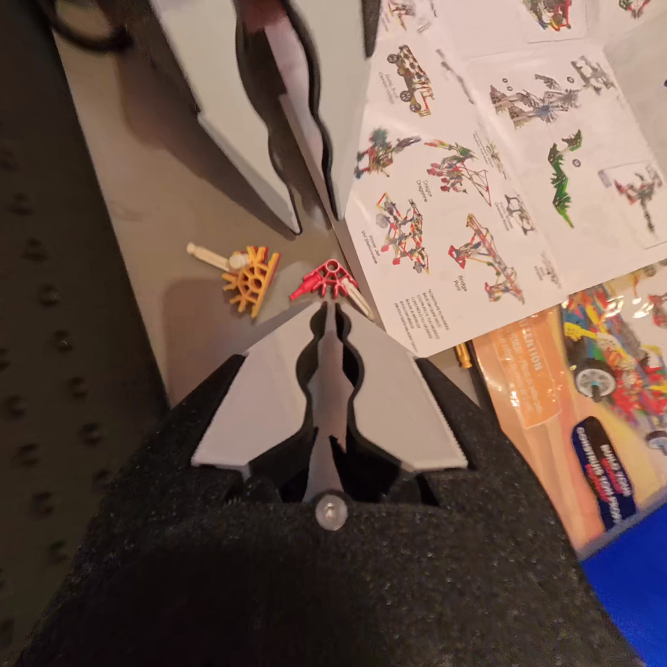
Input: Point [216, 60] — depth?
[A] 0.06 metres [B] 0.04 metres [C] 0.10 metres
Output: C
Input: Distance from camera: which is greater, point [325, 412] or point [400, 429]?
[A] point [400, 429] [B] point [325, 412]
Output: B
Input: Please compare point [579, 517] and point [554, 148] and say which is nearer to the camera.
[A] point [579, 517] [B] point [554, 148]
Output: A
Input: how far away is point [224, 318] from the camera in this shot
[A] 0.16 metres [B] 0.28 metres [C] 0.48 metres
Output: A
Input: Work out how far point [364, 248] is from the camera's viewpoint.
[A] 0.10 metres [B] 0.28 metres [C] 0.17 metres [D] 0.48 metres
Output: C
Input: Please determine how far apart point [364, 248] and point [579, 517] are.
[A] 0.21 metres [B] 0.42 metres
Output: A
